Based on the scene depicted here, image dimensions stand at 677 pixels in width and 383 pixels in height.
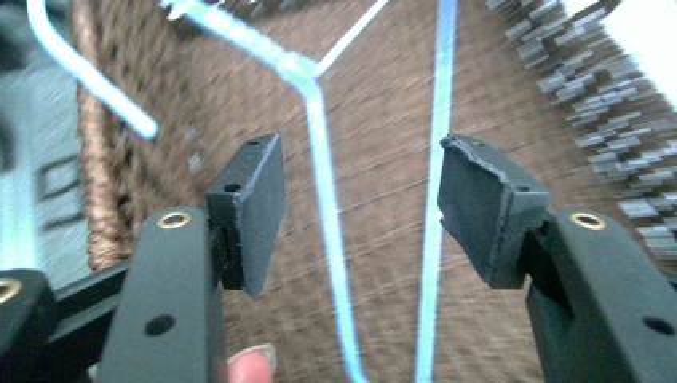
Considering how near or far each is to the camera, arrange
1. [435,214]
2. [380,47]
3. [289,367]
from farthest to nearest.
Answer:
1. [380,47]
2. [435,214]
3. [289,367]

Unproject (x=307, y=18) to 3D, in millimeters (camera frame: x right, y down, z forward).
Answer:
(-22, -131, 261)

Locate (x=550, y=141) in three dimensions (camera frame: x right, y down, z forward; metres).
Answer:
(0.141, -0.033, 0.227)

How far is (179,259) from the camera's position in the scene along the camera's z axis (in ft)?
0.20

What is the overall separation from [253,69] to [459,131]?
0.489 ft

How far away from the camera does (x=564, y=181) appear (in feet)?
0.71

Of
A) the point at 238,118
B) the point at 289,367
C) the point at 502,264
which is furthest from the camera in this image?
the point at 238,118

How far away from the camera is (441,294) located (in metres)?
0.19

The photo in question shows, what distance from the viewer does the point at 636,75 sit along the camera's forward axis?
186mm

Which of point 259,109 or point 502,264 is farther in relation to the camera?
point 259,109

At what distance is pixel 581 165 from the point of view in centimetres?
22.1

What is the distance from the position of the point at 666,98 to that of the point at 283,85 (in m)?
0.22

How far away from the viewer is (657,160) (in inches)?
7.41

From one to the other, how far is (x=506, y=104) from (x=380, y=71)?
90mm

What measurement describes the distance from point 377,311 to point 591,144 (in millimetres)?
176

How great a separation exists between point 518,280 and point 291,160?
6.25 inches

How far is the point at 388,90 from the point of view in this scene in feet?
0.79

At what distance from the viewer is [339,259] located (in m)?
0.20

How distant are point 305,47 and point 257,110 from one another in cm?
6.3

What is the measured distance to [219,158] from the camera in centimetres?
22.0

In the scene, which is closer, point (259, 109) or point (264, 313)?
point (264, 313)

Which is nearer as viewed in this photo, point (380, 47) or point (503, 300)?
point (503, 300)

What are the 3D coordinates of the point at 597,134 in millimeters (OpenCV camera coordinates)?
(166, -36, 218)
